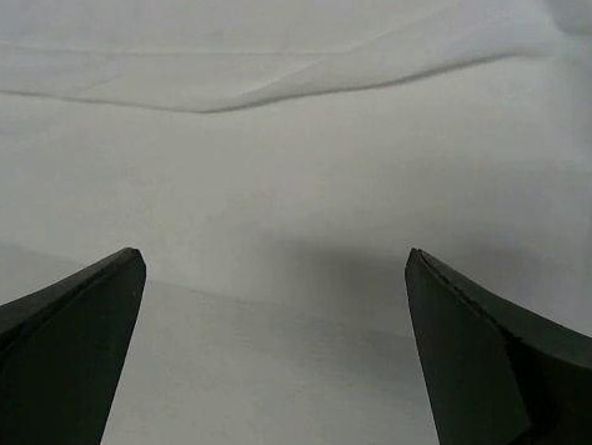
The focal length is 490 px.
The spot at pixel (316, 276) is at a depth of 269 mm.
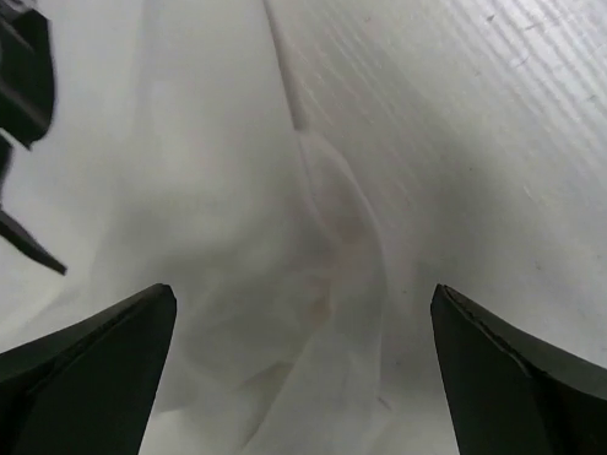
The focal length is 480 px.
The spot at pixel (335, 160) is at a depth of 161 mm.
